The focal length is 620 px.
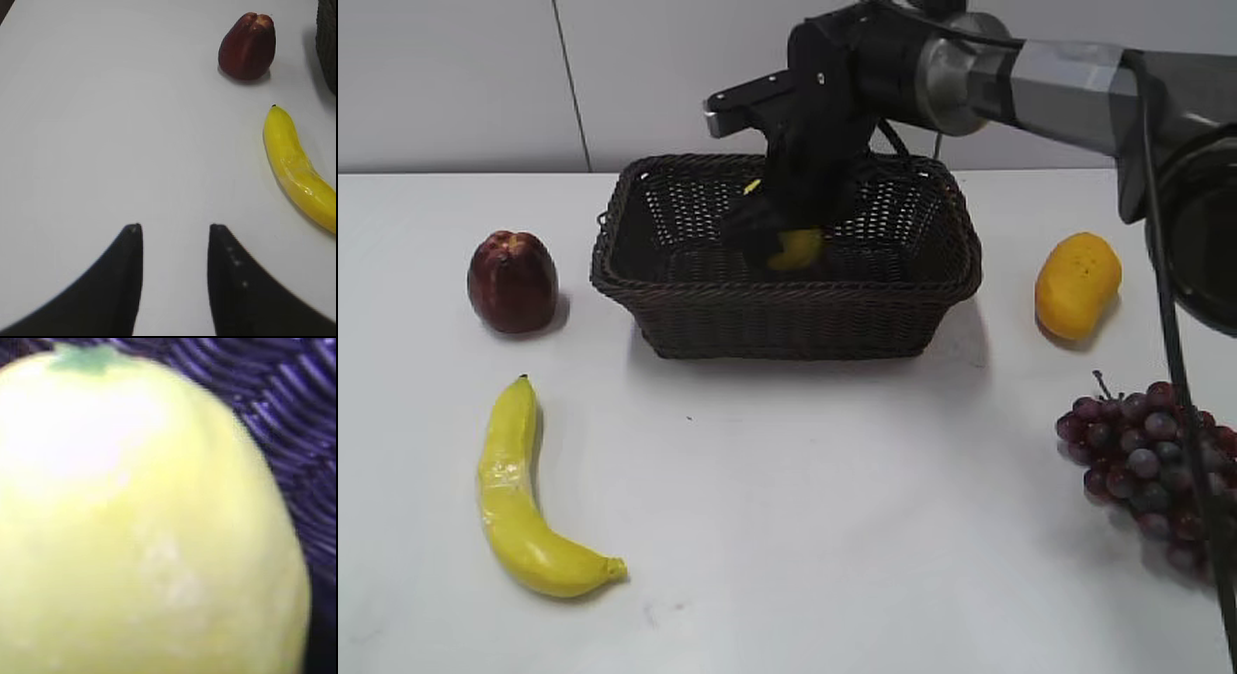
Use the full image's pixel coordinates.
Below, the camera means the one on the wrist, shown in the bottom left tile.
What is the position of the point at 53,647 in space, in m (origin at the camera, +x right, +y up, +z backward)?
(-0.013, -0.016, -0.069)

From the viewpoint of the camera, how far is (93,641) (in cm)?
7.0

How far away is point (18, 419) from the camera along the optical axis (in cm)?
7.2

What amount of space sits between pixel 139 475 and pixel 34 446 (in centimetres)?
1.2

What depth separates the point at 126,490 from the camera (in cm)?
7.0

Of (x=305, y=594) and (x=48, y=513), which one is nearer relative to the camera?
(x=48, y=513)

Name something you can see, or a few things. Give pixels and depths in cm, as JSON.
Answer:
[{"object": "lemon", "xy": [99, 594], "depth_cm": 6.9}]

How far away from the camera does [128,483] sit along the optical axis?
70 millimetres

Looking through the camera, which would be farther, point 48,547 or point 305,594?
point 305,594

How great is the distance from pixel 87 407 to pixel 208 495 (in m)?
0.018

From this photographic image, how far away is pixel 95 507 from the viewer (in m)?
0.069

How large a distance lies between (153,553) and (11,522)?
16 millimetres

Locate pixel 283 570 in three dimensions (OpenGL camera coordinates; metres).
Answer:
(0.015, -0.009, -0.086)

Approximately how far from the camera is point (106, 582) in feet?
0.228

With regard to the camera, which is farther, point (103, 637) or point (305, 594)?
point (305, 594)

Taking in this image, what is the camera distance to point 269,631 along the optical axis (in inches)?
3.26

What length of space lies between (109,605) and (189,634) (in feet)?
0.033

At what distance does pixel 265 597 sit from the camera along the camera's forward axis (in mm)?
82
